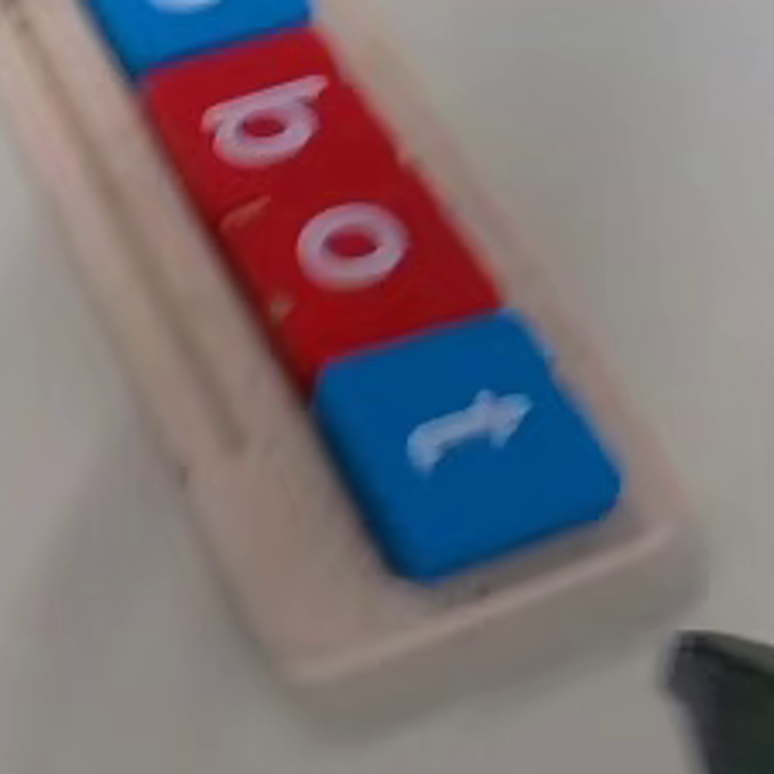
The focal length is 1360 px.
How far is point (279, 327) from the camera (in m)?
0.18
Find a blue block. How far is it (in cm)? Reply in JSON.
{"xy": [450, 422], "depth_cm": 16.9}
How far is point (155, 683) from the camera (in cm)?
16.6
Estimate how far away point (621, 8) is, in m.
0.21
